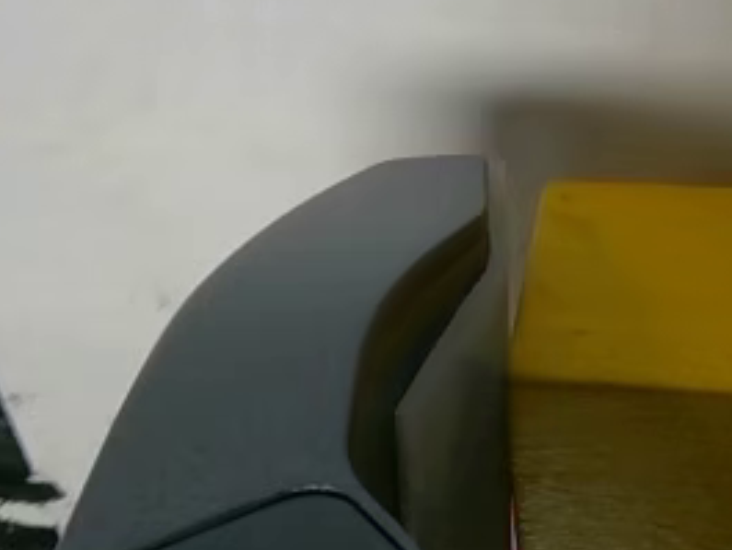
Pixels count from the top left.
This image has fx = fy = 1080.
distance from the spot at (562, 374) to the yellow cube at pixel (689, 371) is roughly 0.5 in
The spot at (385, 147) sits 6.3 in from the camera.
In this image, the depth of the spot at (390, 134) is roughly 6.2 in.
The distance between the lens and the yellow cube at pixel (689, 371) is 4.4 in.
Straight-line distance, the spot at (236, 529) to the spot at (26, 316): 5.3 in.
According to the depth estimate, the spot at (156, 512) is 3.1 in from the camera.
